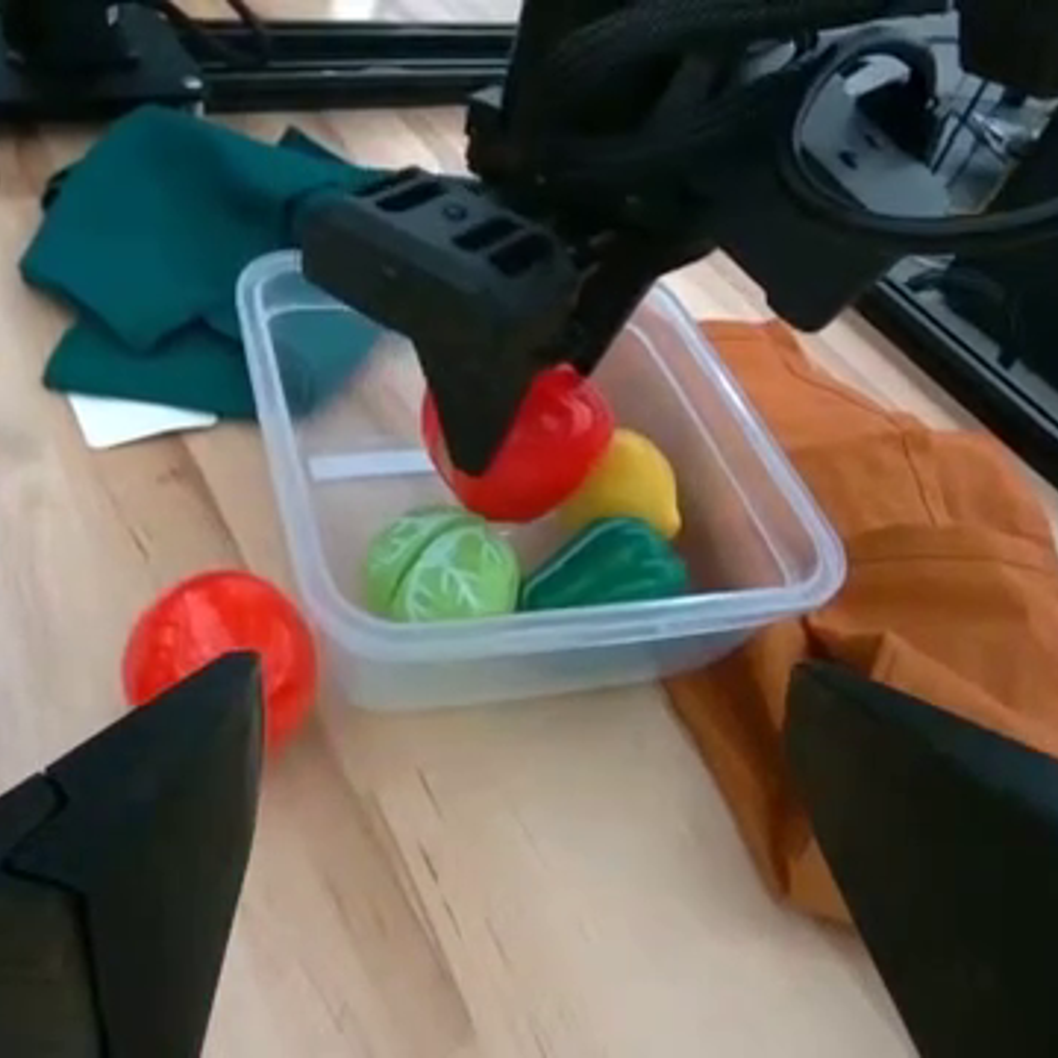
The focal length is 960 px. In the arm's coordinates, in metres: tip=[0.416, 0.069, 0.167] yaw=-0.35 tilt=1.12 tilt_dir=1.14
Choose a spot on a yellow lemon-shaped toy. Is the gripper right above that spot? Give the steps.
Yellow lemon-shaped toy: at (630, 489)
Where the gripper would land: below the image
Offset right in the image ≈ 0.080 m
Offset up in the image ≈ 0.183 m
Image right, in the arm's axes = (cos(yaw), sin(yaw)) = (cos(-0.35), sin(-0.35)) = (0.939, -0.343)
Image up, in the arm's axes = (-sin(yaw), cos(yaw)) = (0.343, 0.939)
Move = offset right × image right + offset up × image up = 0.080 × (0.939, -0.343) + 0.183 × (0.343, 0.939) = (0.138, 0.144) m
New position = tip + move = (0.416, 0.069) + (0.138, 0.144) = (0.554, 0.213) m
Distance to move = √(0.138² + 0.144²) = 0.199 m
Lined up (within 0.02 m)? 0.199 ≥ 0.02, so no
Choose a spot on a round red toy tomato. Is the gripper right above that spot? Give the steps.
Round red toy tomato: at (224, 612)
Where the gripper would land: below the image
Offset right in the image ≈ -0.049 m
Offset up in the image ≈ 0.105 m
Image right, in the arm's axes = (cos(yaw), sin(yaw)) = (cos(-0.35), sin(-0.35)) = (0.939, -0.343)
Image up, in the arm's axes = (-sin(yaw), cos(yaw)) = (0.343, 0.939)
Move = offset right × image right + offset up × image up = -0.049 × (0.939, -0.343) + 0.105 × (0.343, 0.939) = (-0.010, 0.115) m
New position = tip + move = (0.416, 0.069) + (-0.010, 0.115) = (0.406, 0.184) m
Distance to move = √((-0.010)² + 0.115²) = 0.115 m
Lined up (within 0.02 m)? 0.115 ≥ 0.02, so no
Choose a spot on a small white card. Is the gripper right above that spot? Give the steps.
Small white card: at (116, 421)
Where the gripper would land: below the image
Offset right in the image ≈ -0.106 m
Offset up in the image ≈ 0.217 m
Image right, in the arm's axes = (cos(yaw), sin(yaw)) = (cos(-0.35), sin(-0.35)) = (0.939, -0.343)
Image up, in the arm's axes = (-sin(yaw), cos(yaw)) = (0.343, 0.939)
Move = offset right × image right + offset up × image up = -0.106 × (0.939, -0.343) + 0.217 × (0.343, 0.939) = (-0.025, 0.240) m
New position = tip + move = (0.416, 0.069) + (-0.025, 0.240) = (0.391, 0.309) m
Distance to move = √((-0.025)² + 0.240²) = 0.241 m
Lined up (within 0.02 m)? 0.241 ≥ 0.02, so no
